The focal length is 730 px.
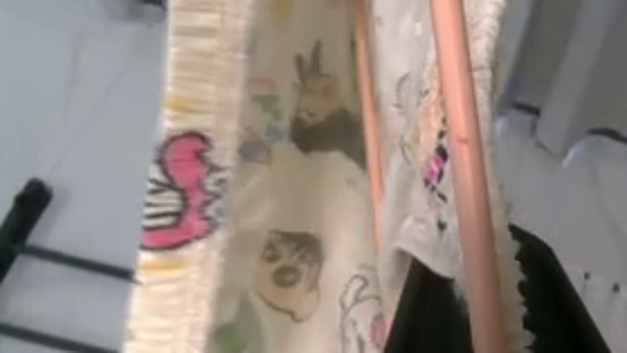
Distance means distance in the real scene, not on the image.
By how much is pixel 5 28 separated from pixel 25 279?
60.0 centimetres

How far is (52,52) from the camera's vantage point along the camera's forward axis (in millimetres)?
1581

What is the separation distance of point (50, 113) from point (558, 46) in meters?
0.967

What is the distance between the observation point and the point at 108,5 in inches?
63.36

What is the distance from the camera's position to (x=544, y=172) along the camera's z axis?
139.1 centimetres

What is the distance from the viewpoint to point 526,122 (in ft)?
4.802

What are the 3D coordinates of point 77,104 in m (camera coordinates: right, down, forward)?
(-0.446, -0.133, 1.505)

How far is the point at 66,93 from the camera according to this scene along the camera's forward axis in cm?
152.3

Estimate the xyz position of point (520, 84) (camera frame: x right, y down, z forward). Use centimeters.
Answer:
(41.1, -18.2, 142.2)

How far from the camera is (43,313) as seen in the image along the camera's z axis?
124.0 cm

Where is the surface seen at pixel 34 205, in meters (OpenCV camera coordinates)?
(-0.477, 0.056, 1.345)

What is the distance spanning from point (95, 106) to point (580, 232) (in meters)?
0.963

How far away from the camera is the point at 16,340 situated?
1.211m

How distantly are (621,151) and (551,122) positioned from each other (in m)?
0.178

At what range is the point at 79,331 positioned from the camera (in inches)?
47.97

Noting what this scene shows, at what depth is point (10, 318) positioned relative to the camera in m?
1.236
